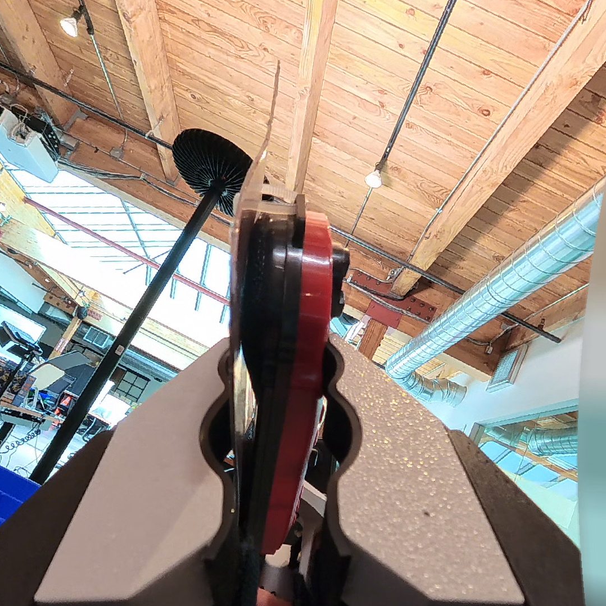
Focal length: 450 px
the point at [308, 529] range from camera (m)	0.23
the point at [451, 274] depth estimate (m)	4.36
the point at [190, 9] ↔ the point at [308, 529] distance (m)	3.77
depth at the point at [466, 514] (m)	0.07
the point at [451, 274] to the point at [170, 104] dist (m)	2.85
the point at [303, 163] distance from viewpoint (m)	3.75
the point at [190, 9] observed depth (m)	3.35
